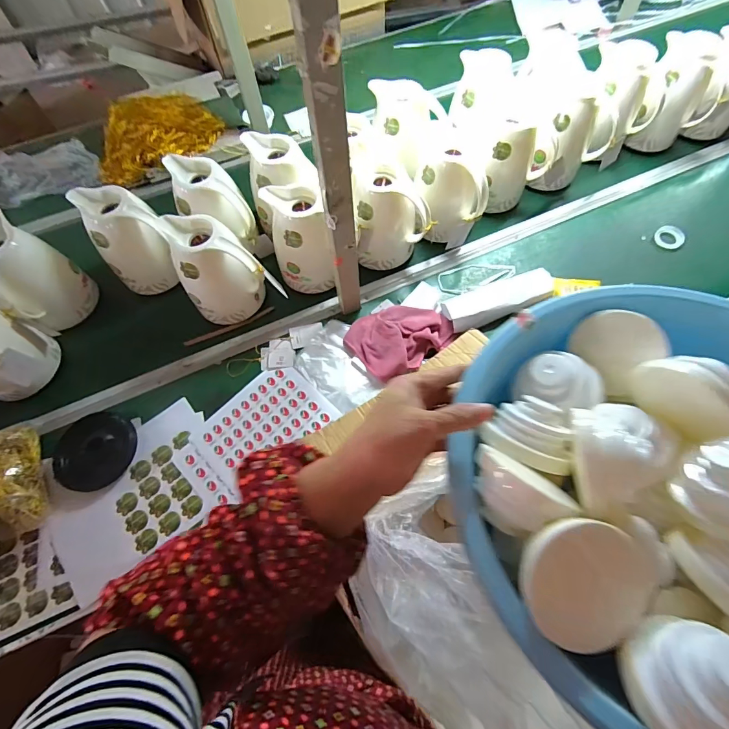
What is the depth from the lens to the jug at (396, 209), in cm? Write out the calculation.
Edge pixels: (389, 161), (389, 271)
Real size across the line of sight ≈ 24.2 cm
Size in the image = 271 - 161 = 110 px
Focal length ≈ 390 px
Distance = focal length × real size / size in the image = 390 × 24.2 / 110 = 85.8 cm
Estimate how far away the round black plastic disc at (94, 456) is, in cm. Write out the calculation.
Edge pixels: (53, 451), (136, 451)
Real size across the line of sight ≈ 15.3 cm
Size in the image = 136 - 53 = 83 px
Distance = focal length × real size / size in the image = 390 × 15.3 / 83 = 71.9 cm
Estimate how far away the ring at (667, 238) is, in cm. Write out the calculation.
Edge pixels: (652, 238), (686, 238)
Real size across the line of sight ≈ 8.7 cm
Size in the image = 686 - 652 = 34 px
Distance = focal length × real size / size in the image = 390 × 8.7 / 34 = 99.8 cm
